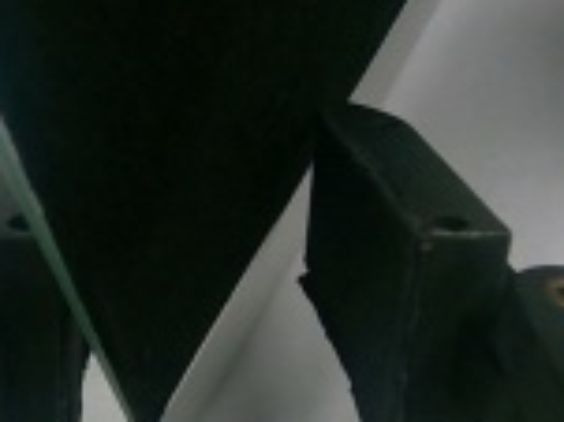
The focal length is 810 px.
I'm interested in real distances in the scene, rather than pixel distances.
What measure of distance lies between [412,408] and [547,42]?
97mm

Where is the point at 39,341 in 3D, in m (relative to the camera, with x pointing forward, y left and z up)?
(0.081, 0.025, -0.013)

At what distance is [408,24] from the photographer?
164mm

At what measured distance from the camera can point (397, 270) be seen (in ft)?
0.275

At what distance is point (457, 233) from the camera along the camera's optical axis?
8.1 centimetres

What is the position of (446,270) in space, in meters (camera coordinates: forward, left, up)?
(0.081, -0.015, -0.006)

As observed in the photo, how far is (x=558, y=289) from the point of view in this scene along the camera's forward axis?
8.1cm

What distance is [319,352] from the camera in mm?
130

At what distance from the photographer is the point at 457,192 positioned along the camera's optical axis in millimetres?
89

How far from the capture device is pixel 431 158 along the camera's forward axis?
0.097 metres

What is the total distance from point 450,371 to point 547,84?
0.281 ft

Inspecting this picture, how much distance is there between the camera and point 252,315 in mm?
134

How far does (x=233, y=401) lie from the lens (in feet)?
0.415

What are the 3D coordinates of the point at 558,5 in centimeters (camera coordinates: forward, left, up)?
(16.5, -5.2, 3.9)

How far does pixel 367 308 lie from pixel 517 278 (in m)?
0.017
